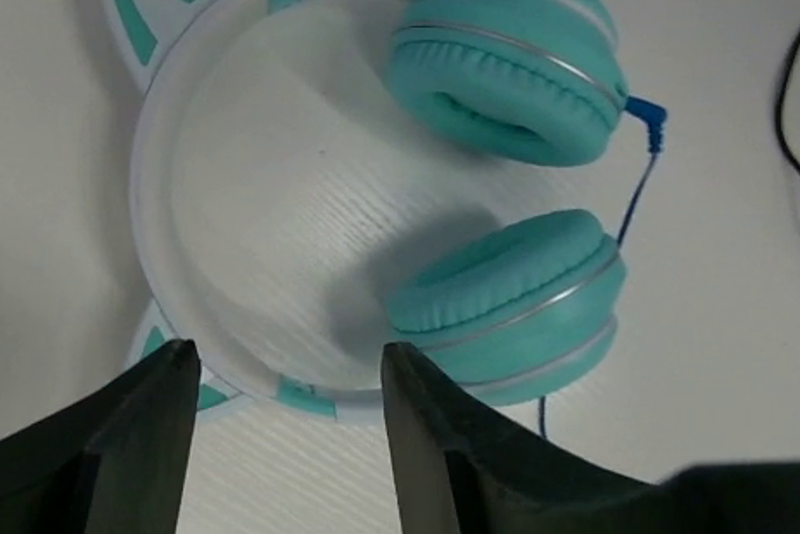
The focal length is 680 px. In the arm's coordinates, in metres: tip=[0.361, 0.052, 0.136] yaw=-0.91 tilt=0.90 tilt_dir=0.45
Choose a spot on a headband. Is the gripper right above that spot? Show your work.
Headband: pixel (151, 201)
Where the gripper would land: (224, 317)
Gap right in the picture ≈ -0.026 m
Gap up in the picture ≈ 0.043 m
Picture right, in the arm's axes = (cos(yaw), sin(yaw)) = (cos(-0.91), sin(-0.91)) = (0.614, -0.790)
Picture up, in the arm's axes = (-sin(yaw), cos(yaw)) = (0.790, 0.614)
Move = gap right · picture right + gap up · picture up = -0.026 · (0.614, -0.790) + 0.043 · (0.790, 0.614) = (0.018, 0.047) m
Goal = tip + move = (0.361, 0.052) + (0.018, 0.047) = (0.379, 0.099) m
Length of the move = √(0.018² + 0.047²) = 0.050 m
Lined up (within 0.02 m)? 0.050 ≥ 0.02, so no
